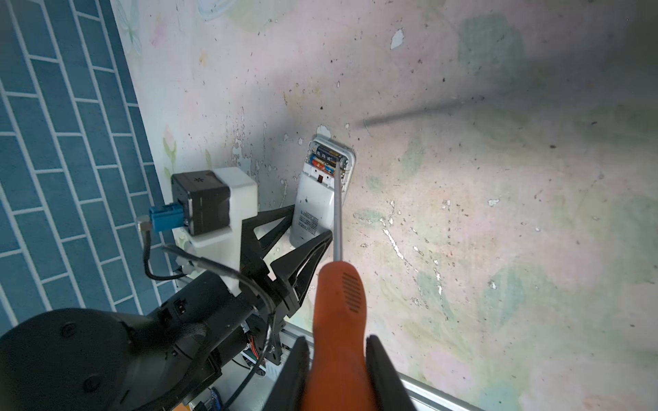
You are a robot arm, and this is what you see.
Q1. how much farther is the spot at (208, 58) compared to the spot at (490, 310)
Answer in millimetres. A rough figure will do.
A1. 133 millimetres

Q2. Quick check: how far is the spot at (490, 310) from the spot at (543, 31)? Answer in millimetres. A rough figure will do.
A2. 182 millimetres

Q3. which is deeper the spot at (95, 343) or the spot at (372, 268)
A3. the spot at (372, 268)

